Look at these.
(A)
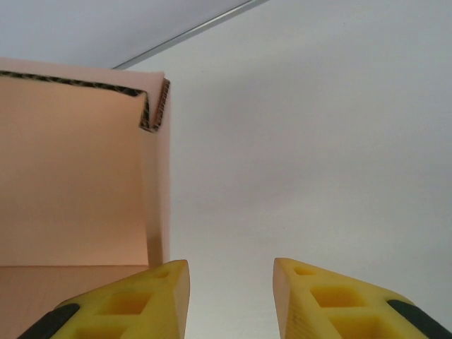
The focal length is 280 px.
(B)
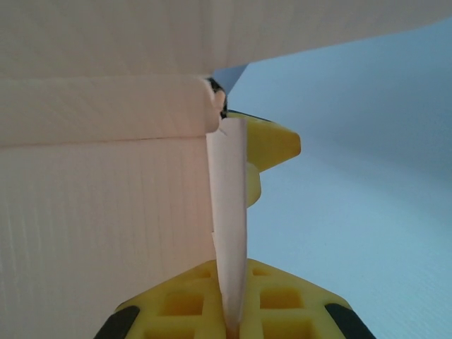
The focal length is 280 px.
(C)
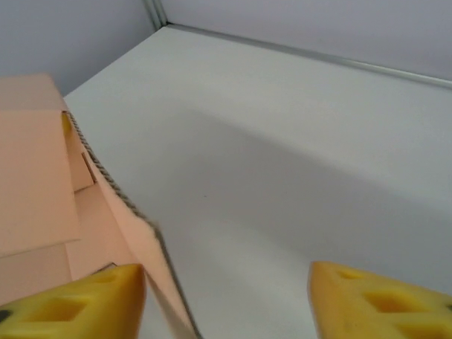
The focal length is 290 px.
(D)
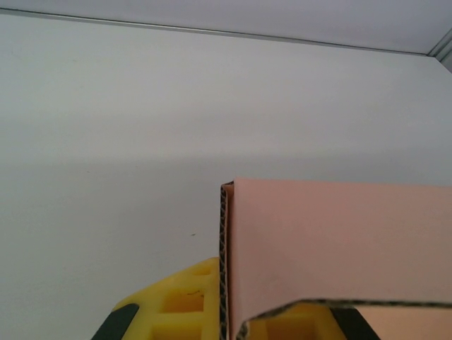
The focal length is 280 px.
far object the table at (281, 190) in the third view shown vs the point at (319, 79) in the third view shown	The point at (319, 79) in the third view shown
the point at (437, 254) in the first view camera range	7.2 inches
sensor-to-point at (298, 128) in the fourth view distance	15.2 inches
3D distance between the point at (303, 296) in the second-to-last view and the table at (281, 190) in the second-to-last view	5.1 inches
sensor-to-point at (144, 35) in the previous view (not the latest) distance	30.0 inches
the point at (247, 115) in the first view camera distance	12.0 inches
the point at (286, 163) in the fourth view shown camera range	13.4 inches
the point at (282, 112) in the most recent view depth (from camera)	15.6 inches
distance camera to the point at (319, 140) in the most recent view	15.1 inches
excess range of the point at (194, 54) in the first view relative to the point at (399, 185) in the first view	7.1 inches
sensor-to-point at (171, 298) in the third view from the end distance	2.7 inches
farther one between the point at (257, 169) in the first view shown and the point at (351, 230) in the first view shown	The point at (257, 169) in the first view shown
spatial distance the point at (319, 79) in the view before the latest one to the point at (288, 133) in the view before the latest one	5.4 inches
